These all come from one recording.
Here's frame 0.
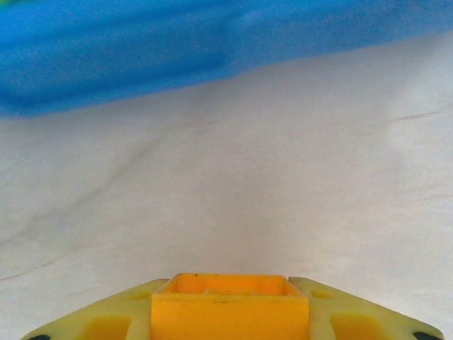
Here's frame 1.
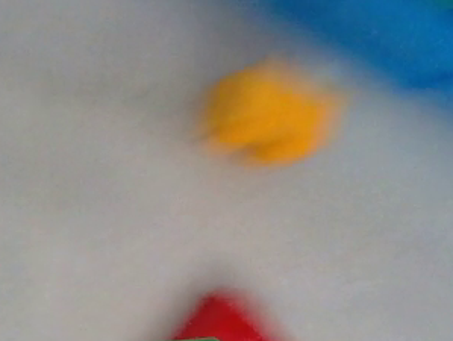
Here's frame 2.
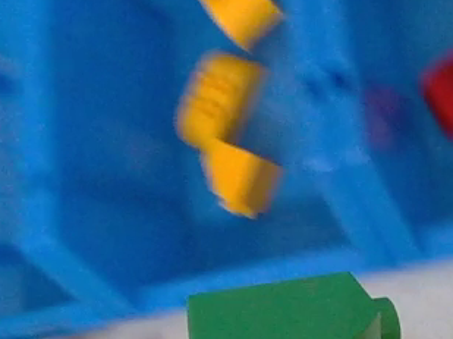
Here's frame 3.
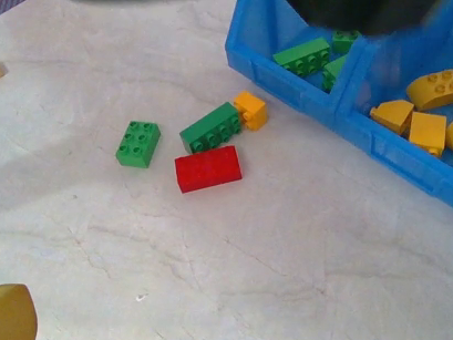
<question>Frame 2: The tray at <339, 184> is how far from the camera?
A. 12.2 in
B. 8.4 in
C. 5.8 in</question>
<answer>B</answer>
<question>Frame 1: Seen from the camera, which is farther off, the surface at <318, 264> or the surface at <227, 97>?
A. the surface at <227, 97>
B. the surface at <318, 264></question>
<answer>B</answer>
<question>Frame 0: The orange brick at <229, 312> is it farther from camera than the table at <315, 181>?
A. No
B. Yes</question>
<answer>A</answer>
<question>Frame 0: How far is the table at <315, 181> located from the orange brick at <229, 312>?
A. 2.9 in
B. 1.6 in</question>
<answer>A</answer>
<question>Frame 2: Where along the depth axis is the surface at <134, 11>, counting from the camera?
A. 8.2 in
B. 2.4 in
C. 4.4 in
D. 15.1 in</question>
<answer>D</answer>
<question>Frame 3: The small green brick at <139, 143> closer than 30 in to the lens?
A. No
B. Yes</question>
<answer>B</answer>
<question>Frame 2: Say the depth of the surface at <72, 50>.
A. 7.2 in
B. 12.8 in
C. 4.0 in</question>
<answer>B</answer>
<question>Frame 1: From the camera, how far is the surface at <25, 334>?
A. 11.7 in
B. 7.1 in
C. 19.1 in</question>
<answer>B</answer>
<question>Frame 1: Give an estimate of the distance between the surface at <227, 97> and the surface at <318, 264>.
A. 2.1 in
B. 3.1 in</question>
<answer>B</answer>
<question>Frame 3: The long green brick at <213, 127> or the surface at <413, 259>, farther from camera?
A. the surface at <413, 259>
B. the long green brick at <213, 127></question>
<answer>B</answer>
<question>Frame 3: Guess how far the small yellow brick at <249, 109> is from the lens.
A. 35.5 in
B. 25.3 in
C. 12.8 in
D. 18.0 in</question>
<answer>D</answer>
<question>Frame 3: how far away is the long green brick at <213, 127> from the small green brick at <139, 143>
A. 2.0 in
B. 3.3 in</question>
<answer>B</answer>
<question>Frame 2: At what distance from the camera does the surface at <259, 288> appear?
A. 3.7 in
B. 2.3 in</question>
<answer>A</answer>
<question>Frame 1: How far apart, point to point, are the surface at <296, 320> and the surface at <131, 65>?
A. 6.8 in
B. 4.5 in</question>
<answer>B</answer>
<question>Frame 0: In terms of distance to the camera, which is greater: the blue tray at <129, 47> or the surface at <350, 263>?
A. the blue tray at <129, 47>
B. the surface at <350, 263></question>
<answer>B</answer>
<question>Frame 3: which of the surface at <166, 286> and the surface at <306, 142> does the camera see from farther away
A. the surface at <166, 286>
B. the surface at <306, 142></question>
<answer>B</answer>
